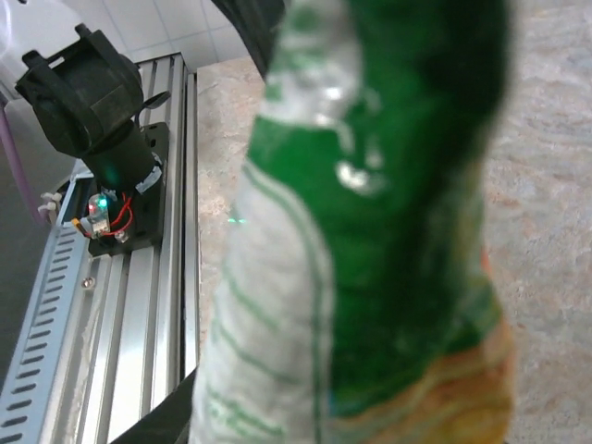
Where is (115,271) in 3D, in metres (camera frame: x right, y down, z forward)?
(-0.169, 0.045, 0.330)

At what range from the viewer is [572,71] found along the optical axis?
43.0 cm

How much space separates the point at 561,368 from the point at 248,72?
0.51 metres

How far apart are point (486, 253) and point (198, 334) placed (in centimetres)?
23.5

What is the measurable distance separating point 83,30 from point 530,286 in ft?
1.33

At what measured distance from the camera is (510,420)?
0.21m

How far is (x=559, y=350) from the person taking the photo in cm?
23.5

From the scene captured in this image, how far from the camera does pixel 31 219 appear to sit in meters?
0.40

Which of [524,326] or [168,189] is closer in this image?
[524,326]

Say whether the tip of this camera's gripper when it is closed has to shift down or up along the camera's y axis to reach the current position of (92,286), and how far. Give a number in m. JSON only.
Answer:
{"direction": "down", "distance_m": 0.023}

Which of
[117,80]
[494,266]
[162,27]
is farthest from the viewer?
[162,27]

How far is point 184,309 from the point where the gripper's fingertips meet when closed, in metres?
0.23

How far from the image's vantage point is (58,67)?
0.28m

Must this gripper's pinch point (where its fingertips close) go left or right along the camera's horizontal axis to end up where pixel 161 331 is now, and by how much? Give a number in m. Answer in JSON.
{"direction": "left", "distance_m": 0.111}

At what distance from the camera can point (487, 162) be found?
1.160ft

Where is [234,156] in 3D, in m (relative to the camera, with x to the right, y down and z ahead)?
(-0.074, -0.075, 0.414)

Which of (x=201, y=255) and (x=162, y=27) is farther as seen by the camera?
(x=162, y=27)

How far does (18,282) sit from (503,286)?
42.5 cm

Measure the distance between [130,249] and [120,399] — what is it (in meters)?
0.14

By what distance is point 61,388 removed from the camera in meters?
0.27

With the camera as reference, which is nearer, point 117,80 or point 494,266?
point 494,266

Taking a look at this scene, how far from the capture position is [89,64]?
0.30 metres

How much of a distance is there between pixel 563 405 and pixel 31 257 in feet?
1.50

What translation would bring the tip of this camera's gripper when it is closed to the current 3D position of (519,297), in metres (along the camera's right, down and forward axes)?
(0.158, 0.020, 0.167)

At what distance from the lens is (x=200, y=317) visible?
0.29 meters

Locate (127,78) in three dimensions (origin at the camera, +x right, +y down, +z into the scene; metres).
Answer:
(-0.152, -0.127, 0.316)

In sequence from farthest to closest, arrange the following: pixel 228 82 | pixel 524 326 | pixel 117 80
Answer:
pixel 228 82
pixel 117 80
pixel 524 326
